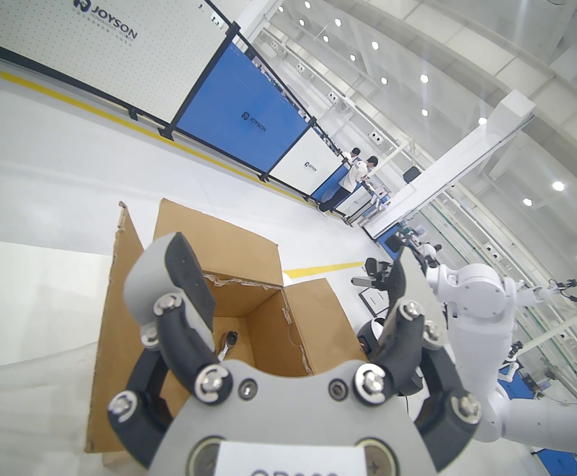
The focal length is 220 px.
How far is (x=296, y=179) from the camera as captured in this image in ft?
12.318

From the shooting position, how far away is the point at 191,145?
238.1 centimetres

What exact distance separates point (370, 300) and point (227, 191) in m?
2.419

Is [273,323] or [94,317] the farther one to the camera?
[273,323]

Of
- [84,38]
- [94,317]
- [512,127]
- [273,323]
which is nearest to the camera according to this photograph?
[94,317]

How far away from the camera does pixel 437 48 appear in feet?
19.026

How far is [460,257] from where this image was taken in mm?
7250

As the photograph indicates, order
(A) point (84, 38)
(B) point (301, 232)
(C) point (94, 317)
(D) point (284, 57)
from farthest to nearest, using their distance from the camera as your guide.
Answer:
(D) point (284, 57) > (B) point (301, 232) > (A) point (84, 38) > (C) point (94, 317)

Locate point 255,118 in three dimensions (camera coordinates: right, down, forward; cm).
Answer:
(-44.3, -139.3, 246.5)

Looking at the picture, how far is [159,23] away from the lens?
1.435 meters

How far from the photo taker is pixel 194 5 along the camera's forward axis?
143.9 centimetres

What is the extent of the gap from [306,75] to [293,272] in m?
6.408

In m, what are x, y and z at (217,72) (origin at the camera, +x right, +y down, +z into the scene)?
(-0.702, -1.520, 1.897)

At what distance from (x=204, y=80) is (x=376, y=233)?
6123mm

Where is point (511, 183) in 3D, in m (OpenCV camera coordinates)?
(7.160, -1.810, 6.599)

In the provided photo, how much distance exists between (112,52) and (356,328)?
3.322 metres

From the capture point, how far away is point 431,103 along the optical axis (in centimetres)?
648.5

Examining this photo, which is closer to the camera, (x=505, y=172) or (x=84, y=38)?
(x=84, y=38)

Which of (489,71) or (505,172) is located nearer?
(489,71)

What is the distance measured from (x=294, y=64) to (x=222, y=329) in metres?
7.703

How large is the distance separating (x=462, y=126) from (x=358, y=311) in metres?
7.102

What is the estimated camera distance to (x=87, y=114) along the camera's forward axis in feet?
4.876

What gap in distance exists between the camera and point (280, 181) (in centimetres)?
359.7
